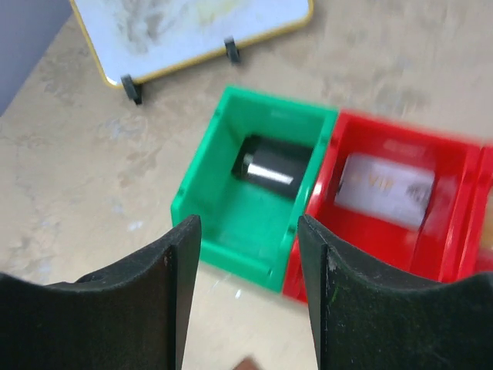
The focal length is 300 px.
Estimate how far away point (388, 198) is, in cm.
31.0
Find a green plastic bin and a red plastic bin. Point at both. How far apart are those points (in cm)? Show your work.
Green plastic bin: pixel (249, 221), depth ≈ 34.7 cm
Red plastic bin: pixel (425, 252), depth ≈ 26.9 cm
Difference in the image plane ≈ 16.0 cm
Depth difference = 34.7 - 26.9 = 7.8 cm
Total distance = √(difference in the image plane² + depth difference²) = √(16.0² + 7.8²) = 17.8 cm
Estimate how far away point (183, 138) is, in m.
0.403
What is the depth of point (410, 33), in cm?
38.0
